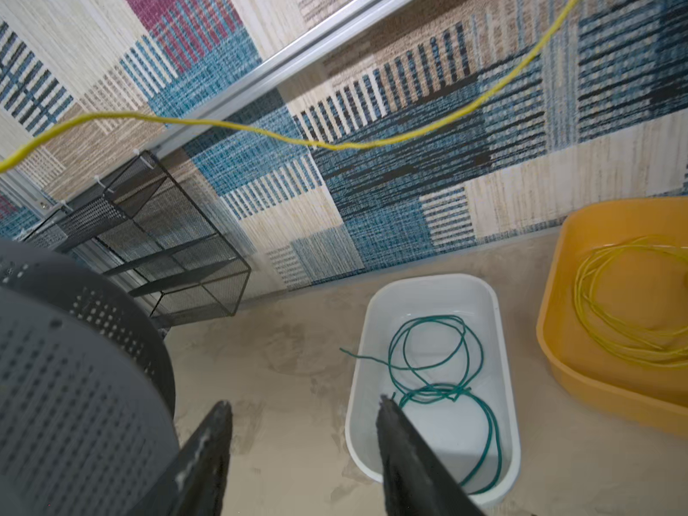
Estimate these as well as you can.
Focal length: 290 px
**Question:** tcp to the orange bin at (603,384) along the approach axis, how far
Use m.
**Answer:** Roughly 0.111 m.

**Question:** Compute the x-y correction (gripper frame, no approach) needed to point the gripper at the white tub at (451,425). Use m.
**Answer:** Right 0.171 m; down 0.227 m.

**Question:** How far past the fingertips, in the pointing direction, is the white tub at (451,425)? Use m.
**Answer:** Roughly 0.152 m.

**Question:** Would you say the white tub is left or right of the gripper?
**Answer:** Right.

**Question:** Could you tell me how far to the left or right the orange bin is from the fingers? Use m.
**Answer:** Right 0.258 m.

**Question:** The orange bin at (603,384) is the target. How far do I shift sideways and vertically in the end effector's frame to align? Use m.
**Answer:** Right 0.258 m; down 0.117 m.

